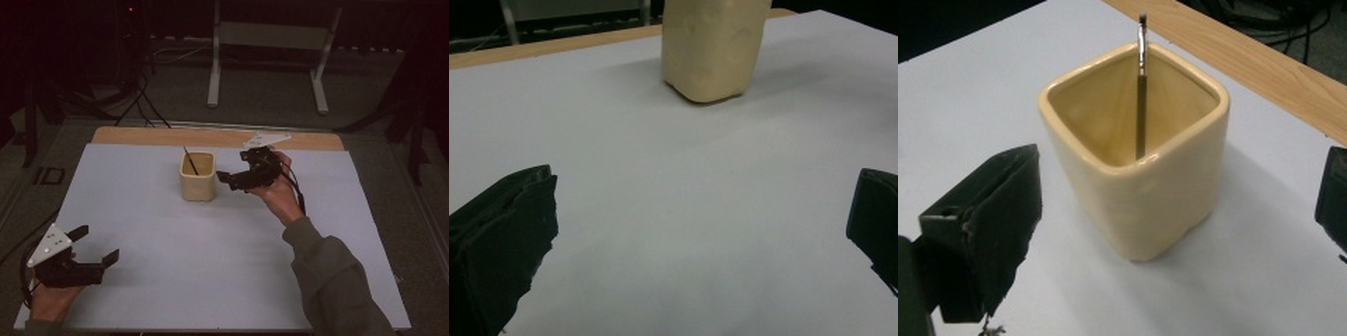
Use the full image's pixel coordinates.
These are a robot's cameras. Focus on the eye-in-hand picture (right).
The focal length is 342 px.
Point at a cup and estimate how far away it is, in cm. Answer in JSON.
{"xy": [1142, 188], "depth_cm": 15.8}
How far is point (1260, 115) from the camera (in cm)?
31.4
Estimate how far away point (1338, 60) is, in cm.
134.8
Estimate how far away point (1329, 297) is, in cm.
21.2
